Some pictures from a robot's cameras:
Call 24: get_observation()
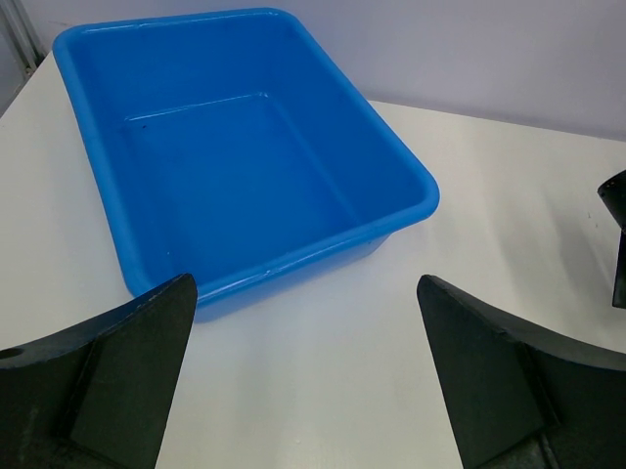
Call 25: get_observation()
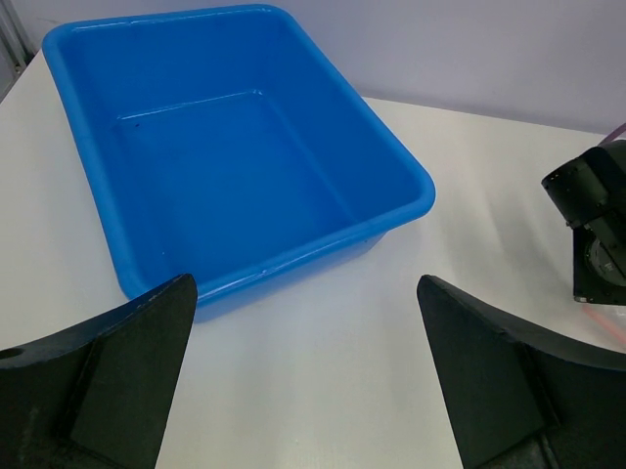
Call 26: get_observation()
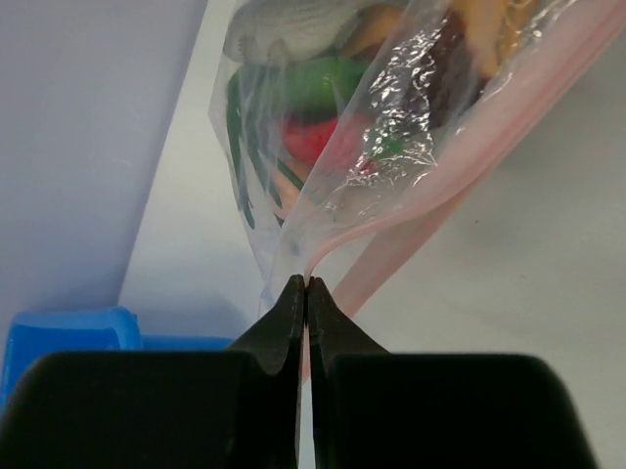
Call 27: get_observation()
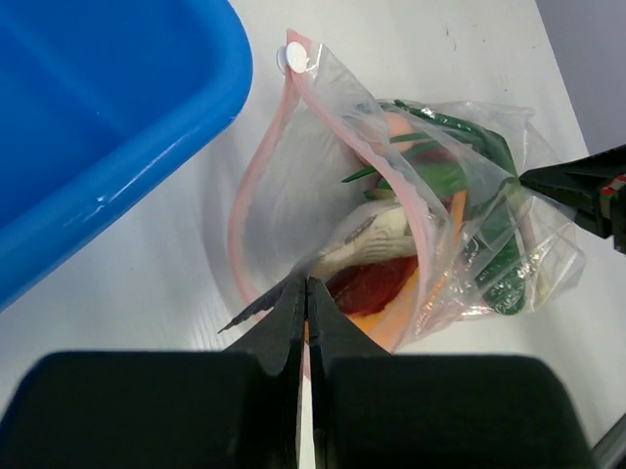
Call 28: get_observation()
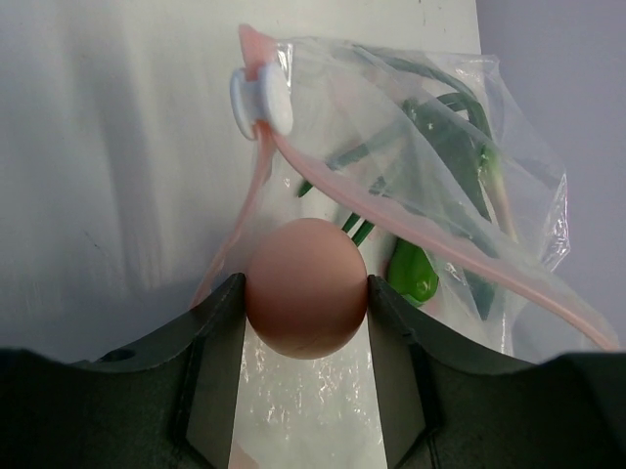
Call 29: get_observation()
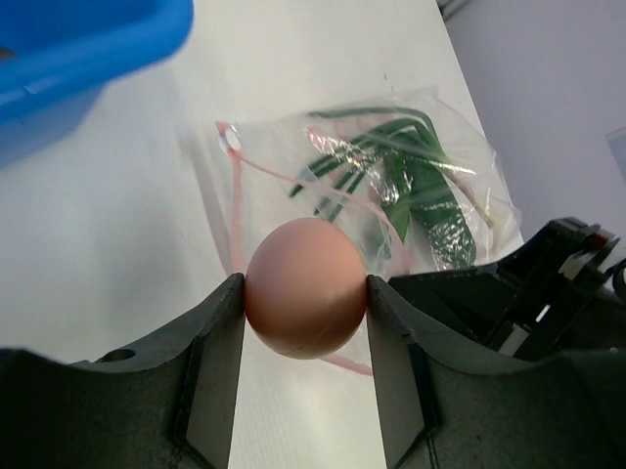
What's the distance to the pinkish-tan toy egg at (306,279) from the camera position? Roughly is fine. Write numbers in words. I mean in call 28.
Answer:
five inches
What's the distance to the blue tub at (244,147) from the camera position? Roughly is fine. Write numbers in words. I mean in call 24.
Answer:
twenty-two inches
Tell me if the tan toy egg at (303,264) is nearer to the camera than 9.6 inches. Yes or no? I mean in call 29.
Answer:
yes
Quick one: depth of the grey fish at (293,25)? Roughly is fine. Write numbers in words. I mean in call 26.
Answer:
eleven inches
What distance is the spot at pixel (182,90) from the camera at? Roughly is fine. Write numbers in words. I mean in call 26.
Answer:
twenty inches
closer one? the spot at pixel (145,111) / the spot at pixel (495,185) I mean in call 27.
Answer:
the spot at pixel (145,111)
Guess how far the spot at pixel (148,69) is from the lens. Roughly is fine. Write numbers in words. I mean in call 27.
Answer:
eight inches
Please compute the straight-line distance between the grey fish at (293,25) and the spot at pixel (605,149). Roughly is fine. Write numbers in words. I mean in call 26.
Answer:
eight inches
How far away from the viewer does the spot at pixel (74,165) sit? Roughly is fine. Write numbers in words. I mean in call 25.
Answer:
nineteen inches
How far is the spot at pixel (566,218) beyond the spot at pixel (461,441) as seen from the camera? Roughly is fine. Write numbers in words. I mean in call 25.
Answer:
nine inches
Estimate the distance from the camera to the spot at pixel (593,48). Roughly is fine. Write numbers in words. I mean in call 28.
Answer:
twenty inches
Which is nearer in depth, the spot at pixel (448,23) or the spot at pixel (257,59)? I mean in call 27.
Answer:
the spot at pixel (257,59)
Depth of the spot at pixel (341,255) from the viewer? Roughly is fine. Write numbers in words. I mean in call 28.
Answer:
five inches
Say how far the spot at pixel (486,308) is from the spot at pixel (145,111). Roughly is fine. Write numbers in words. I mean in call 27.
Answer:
twelve inches
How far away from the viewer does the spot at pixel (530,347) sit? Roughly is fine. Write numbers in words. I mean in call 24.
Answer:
three inches
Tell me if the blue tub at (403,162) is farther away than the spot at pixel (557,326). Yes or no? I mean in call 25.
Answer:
no
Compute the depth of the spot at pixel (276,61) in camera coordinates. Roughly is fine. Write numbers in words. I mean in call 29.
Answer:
fifteen inches
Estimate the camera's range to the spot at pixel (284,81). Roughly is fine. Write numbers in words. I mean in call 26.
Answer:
eleven inches
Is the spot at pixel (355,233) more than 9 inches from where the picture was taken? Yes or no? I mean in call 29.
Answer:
yes
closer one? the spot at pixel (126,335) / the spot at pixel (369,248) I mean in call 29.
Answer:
the spot at pixel (126,335)
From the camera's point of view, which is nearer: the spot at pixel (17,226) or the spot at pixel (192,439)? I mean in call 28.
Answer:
the spot at pixel (192,439)
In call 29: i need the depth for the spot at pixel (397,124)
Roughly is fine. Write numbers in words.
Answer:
seventeen inches
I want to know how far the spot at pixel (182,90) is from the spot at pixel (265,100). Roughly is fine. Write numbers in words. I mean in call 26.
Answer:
eleven inches
